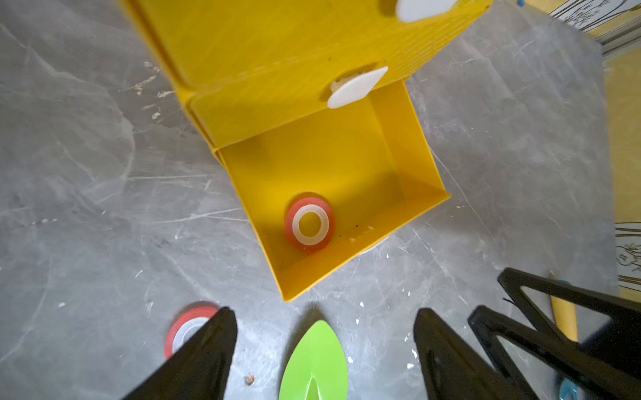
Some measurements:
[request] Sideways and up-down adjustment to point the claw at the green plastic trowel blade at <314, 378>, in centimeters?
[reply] 0.7 centimetres left; 17.8 centimetres down
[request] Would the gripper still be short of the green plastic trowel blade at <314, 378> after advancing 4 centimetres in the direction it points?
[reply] yes
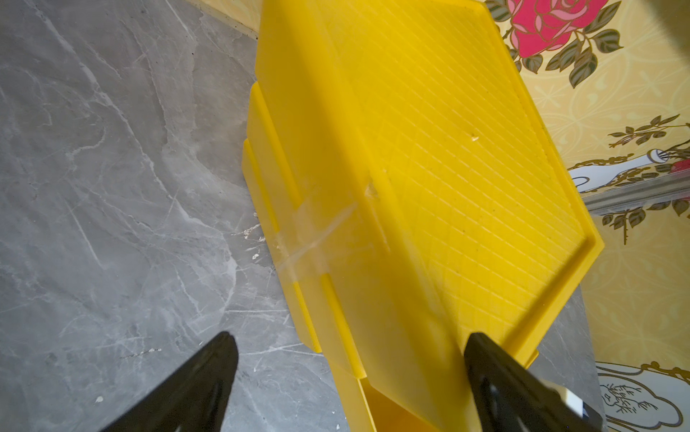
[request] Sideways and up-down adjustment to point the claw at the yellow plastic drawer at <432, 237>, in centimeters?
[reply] 3.9 centimetres right; 2.8 centimetres up
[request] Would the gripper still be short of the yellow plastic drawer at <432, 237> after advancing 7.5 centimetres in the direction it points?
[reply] no
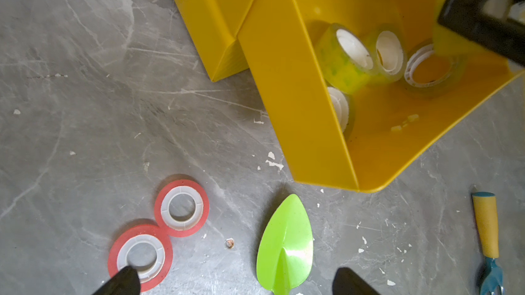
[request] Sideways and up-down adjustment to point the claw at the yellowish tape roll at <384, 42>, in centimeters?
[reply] 13.4 centimetres right; 9.4 centimetres up
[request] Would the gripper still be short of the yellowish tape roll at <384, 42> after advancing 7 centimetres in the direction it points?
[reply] yes
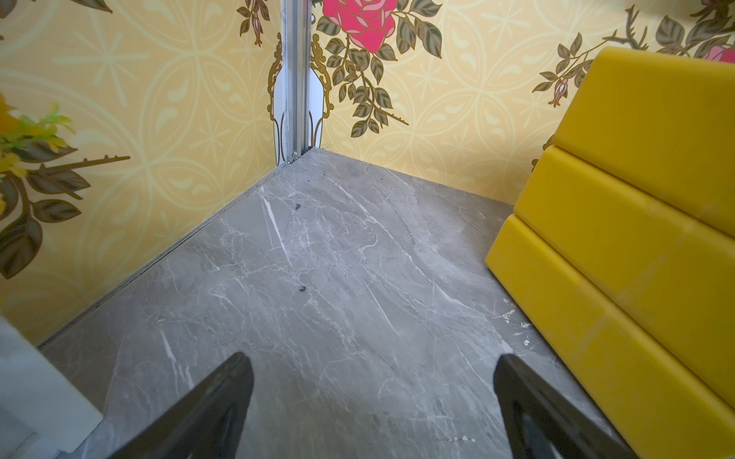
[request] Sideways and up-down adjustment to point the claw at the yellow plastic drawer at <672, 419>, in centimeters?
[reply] 20.8 centimetres right; 10.4 centimetres down
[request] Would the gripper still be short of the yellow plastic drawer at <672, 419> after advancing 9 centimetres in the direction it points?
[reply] no
